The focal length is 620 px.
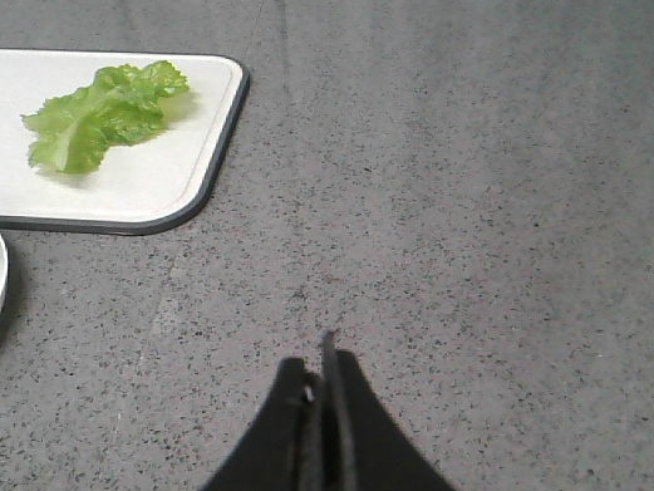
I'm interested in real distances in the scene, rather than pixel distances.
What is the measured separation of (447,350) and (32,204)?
300 mm

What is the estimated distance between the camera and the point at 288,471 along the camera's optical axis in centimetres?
7.6

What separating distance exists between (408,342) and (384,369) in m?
0.02

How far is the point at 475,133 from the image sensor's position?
1.638 ft

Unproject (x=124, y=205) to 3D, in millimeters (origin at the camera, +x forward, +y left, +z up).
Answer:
(428, 141, 28)

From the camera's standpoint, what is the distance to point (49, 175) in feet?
1.49

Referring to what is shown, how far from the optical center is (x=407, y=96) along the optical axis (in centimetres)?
54.2

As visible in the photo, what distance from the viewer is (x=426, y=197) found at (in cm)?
44.3

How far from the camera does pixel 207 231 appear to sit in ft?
1.37

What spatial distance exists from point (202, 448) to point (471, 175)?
27.4cm

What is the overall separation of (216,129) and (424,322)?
0.24 m

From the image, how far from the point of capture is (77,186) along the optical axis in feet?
1.46

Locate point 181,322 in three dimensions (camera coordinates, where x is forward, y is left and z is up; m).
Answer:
(0.363, 0.086, -0.045)

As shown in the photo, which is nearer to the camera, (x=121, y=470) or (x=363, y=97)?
(x=121, y=470)

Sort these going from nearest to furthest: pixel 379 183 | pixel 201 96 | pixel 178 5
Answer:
pixel 379 183
pixel 201 96
pixel 178 5

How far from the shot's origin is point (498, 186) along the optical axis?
45.2cm

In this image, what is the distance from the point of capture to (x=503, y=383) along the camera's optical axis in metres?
0.33

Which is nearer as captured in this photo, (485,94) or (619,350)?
(619,350)

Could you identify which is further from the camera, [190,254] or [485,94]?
[485,94]

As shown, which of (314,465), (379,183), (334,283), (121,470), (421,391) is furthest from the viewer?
(379,183)

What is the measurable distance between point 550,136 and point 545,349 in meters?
0.21

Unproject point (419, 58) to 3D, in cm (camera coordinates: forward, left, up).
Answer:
(59.0, -8.8, 17.8)

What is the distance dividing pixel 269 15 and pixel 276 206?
317 millimetres
